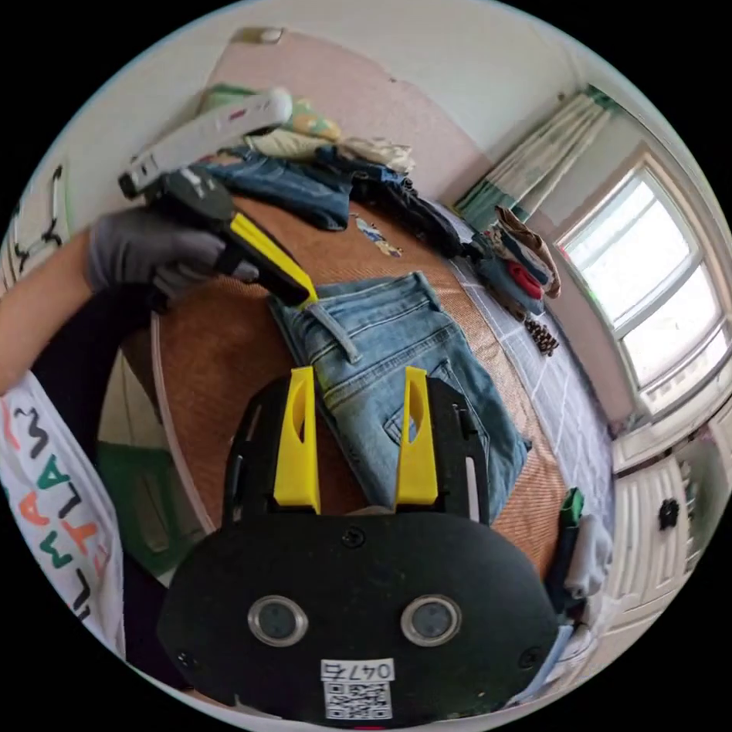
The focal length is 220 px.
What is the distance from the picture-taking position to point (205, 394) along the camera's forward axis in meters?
0.25

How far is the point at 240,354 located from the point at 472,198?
3141 mm

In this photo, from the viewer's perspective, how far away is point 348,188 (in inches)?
29.19

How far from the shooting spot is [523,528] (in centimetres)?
41.8

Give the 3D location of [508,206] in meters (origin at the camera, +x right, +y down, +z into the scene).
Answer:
(1.575, -1.807, 1.751)

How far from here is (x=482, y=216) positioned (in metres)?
2.07

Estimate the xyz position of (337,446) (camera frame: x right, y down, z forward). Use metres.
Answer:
(-0.040, 0.114, 0.295)

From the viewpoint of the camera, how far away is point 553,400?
3.058 ft

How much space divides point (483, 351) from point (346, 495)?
0.65 meters

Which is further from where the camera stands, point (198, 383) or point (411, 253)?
point (411, 253)

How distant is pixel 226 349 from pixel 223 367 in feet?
0.10

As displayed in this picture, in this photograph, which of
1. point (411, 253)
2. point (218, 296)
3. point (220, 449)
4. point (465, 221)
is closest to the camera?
point (220, 449)

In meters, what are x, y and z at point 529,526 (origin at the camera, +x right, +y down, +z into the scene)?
(0.493, 0.476, 0.430)

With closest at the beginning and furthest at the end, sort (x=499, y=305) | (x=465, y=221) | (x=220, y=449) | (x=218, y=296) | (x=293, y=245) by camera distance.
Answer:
(x=220, y=449) < (x=218, y=296) < (x=293, y=245) < (x=499, y=305) < (x=465, y=221)

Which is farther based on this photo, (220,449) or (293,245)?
(293,245)

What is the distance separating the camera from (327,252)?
1.655ft

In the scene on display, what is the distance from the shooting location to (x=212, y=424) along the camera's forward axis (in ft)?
0.80

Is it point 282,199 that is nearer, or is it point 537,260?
point 282,199

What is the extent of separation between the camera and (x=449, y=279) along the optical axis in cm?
81.9

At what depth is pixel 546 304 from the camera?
2031mm

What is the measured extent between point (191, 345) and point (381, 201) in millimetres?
966

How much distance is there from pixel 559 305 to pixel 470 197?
1.73 m

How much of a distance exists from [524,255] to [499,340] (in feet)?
1.70
